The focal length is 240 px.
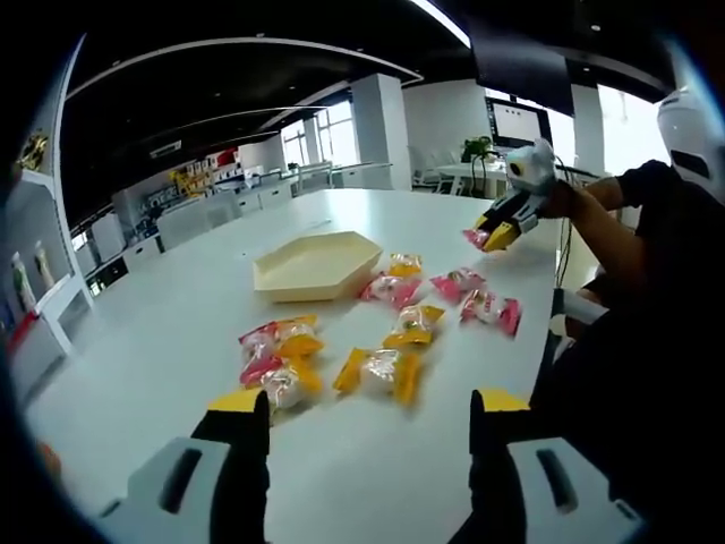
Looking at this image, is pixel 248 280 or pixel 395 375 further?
pixel 248 280

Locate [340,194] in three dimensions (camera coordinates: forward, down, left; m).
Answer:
(1.090, -0.396, 0.140)

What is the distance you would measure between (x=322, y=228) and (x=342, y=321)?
0.399 m

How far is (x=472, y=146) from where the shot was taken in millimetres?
2369

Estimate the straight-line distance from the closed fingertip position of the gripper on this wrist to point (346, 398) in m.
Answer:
0.078

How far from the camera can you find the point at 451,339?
226mm

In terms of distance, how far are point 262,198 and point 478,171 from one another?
2165 millimetres

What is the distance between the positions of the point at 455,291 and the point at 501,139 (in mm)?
804

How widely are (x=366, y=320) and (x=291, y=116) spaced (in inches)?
271.75

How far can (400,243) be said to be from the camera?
1.516 ft

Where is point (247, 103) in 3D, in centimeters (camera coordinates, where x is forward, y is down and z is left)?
(347.5, -357.8, 252.1)

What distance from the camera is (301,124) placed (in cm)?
525.8

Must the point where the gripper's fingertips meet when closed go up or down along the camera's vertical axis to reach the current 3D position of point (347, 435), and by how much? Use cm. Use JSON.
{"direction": "down", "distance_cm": 6.8}

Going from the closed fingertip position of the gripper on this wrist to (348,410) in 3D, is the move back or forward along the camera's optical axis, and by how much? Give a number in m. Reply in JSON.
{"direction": "forward", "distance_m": 0.046}

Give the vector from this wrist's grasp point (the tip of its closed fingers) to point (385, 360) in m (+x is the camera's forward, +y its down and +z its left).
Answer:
(0.061, 0.017, -0.015)

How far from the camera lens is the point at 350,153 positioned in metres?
4.969

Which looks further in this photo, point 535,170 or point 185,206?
point 185,206

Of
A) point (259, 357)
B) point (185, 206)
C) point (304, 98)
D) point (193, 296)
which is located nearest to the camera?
point (259, 357)

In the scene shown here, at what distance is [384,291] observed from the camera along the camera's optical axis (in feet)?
0.956

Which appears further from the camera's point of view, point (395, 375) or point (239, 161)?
point (239, 161)

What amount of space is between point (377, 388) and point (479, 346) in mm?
109

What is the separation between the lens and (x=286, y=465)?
5.00 inches

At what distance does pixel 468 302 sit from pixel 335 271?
208 mm

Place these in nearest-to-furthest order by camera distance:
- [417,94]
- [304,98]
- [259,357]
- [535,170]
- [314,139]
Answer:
[259,357] < [535,170] < [417,94] < [304,98] < [314,139]

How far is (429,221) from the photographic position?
0.560 m

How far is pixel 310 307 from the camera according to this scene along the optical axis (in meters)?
0.304

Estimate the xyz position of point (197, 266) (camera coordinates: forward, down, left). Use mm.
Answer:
(511, -28, 452)
